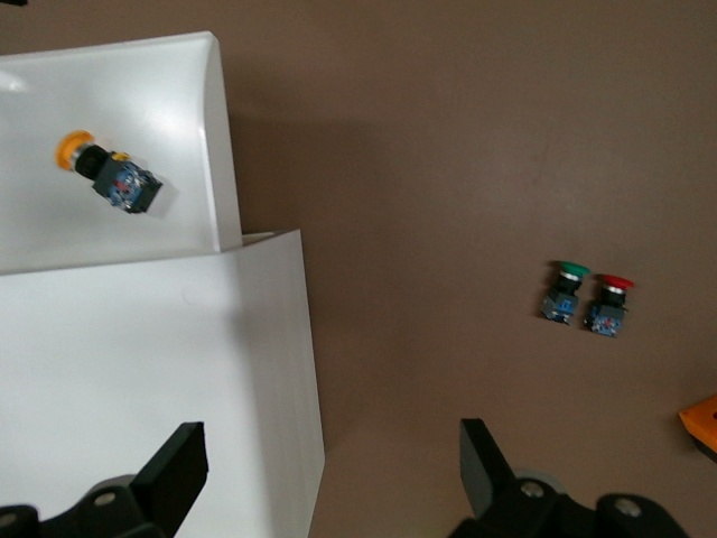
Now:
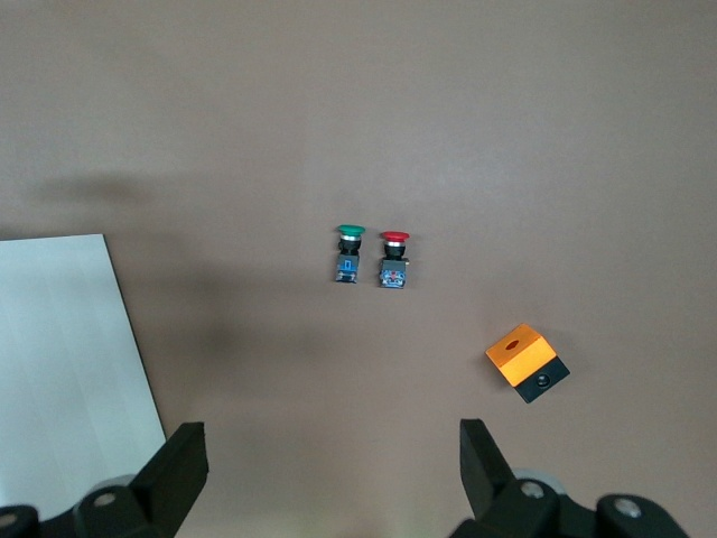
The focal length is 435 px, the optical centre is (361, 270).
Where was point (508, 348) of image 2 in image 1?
[714, 416]
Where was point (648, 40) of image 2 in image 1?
out of view
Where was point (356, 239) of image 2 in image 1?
[579, 279]
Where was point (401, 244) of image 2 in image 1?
[623, 292]
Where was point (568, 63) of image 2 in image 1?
out of view
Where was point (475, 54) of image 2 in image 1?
out of view
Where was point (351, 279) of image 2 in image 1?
[564, 320]
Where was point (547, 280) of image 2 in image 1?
out of view
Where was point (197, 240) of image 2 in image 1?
[399, 253]
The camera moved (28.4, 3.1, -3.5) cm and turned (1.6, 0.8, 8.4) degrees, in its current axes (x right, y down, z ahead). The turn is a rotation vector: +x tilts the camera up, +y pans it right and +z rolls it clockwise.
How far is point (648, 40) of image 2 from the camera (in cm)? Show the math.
Same point in image 1: out of view, so can't triangulate
Depth by eye ~ 58.2 cm
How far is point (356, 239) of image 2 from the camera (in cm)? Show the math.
Same point in image 1: (579, 279)
Lens distortion: small
Corrected for the turn = (579, 279) rotated by (-1.6, -0.8, -8.4) degrees = (571, 260)
Parallax in x = 571 - 356 = 215 px
Pixels from centre = 571 - 361 = 210 px
Depth = (focal length * move right - pixels from centre * move ahead) / parallax = (435 * 28.4 - 210 * (-3.5)) / 215 = (12354 - (-735)) / 215 = 13089 / 215 = 60.9 cm
